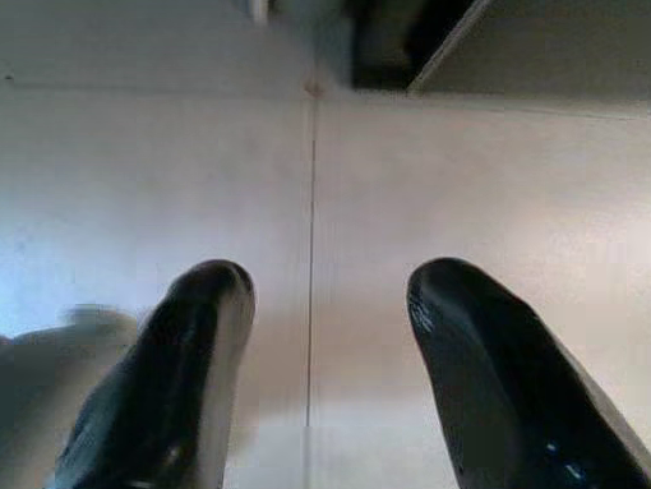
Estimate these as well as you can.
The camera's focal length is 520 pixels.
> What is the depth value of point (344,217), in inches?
27.8in.
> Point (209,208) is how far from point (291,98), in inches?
7.3in.
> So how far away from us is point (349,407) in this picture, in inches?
27.5in.
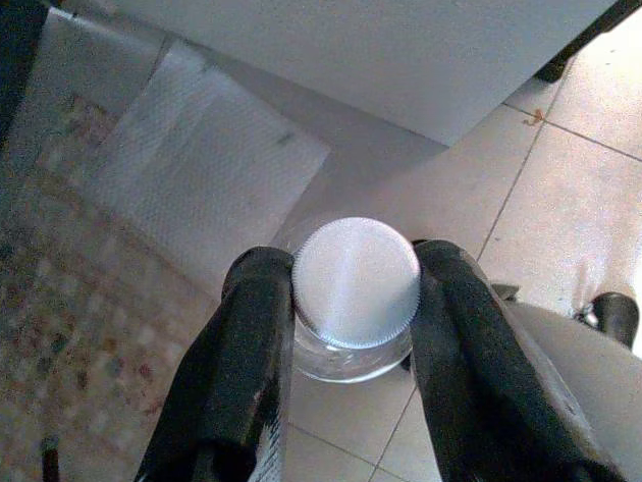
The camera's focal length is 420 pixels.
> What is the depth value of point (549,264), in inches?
23.4in.
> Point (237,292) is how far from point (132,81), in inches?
26.8in.
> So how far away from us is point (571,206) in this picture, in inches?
23.3in.
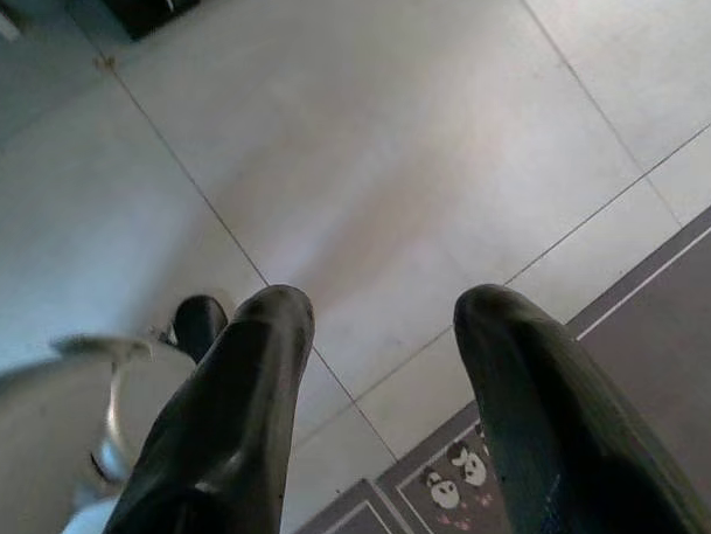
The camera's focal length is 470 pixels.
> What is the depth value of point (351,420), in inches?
27.4in.
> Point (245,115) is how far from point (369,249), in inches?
10.3in.
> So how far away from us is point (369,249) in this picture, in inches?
27.5in.
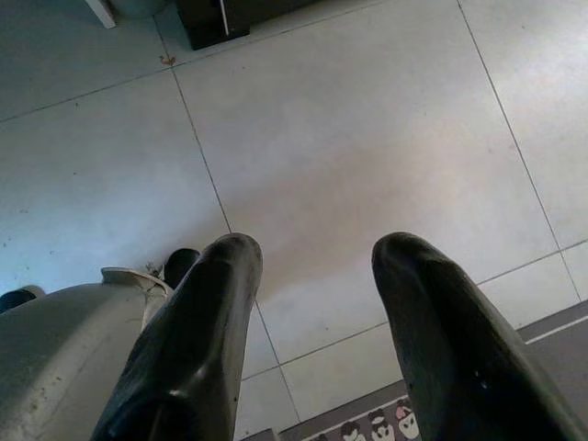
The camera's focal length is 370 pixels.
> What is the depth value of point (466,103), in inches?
29.7in.
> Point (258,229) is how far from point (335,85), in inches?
12.4in.
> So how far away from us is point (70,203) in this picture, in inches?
25.9in.
